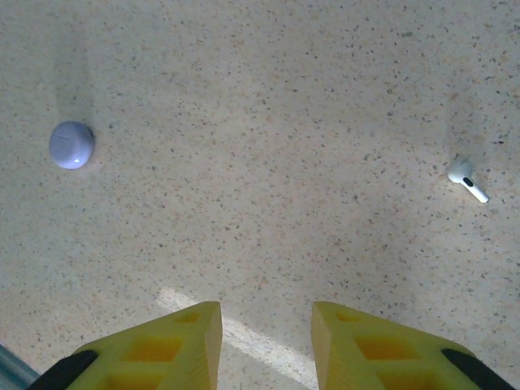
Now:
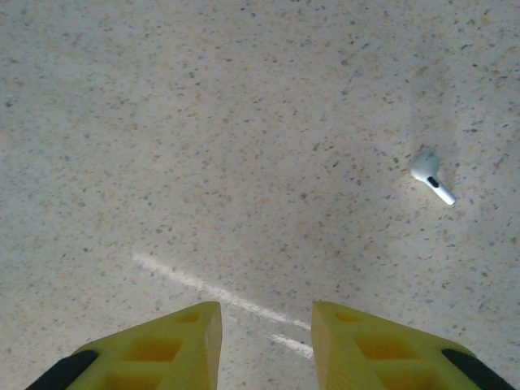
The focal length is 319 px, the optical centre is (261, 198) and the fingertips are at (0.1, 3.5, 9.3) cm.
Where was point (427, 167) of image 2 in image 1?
[462, 170]
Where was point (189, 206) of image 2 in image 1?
[256, 207]
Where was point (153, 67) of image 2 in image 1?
[232, 96]
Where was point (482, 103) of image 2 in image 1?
[506, 121]
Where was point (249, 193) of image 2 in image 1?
[309, 196]
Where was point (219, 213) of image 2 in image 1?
[282, 212]
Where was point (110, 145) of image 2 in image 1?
[192, 157]
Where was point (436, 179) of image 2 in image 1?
[471, 179]
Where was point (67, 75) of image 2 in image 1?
[161, 103]
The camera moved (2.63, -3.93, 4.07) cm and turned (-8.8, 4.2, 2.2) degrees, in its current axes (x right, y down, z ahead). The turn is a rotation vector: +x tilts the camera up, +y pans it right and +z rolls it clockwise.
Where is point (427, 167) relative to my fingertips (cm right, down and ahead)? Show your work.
In image 1: (462, 170)
Lens distortion: small
Without the rotation = (462, 170) rotated by (8.8, -4.2, -2.2) degrees = (433, 115)
Parallax in y = 115 - 167 = -52 px
Pixels from centre = 115 - 198 = -83 px
Depth = (focal length × move down - pixels from centre × move ahead) / parallax = (319 × (-3.93) - (-83) × 4.07) / (-52) = (-1253.67 - (-337.81)) / (-52) = -915.86 / (-52) = 17.6 cm
Right of the camera = (x - centre x) × depth / focal length = (427 - 261) × 17.6 / 319 = 9.2 cm
Down from the camera = (y - centre y) × depth / focal length = (167 - 198) × 17.6 / 319 = -1.7 cm
Offset = (right, down, depth) - fingertips = (9.2, -1.7, 17.6) - (0.1, 3.5, 9.3) = (9.1, -5.2, 8.3) cm
Between the fingers? no
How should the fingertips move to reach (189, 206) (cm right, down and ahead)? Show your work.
In image 1: (256, 207)
Lens distortion: small
Without the rotation = (256, 207) rotated by (8.8, -4.2, -2.2) degrees = (232, 158)
Parallax in y = 158 - 206 = -48 px
Pixels from centre = 158 - 198 = -40 px
Depth = (focal length × move down - pixels from centre × move ahead) / parallax = (319 × (-3.93) - (-40) × 4.07) / (-48) = (-1253.67 - (-162.8)) / (-48) = -1090.87 / (-48) = 22.7 cm
Right of the camera = (x - centre x) × depth / focal length = (189 - 261) × 22.7 / 319 = -5.1 cm
Down from the camera = (y - centre y) × depth / focal length = (206 - 198) × 22.7 / 319 = 0.6 cm
Offset = (right, down, depth) - fingertips = (-5.1, 0.6, 22.7) - (0.1, 3.5, 9.3) = (-5.2, -2.9, 13.4) cm
Between the fingers? no
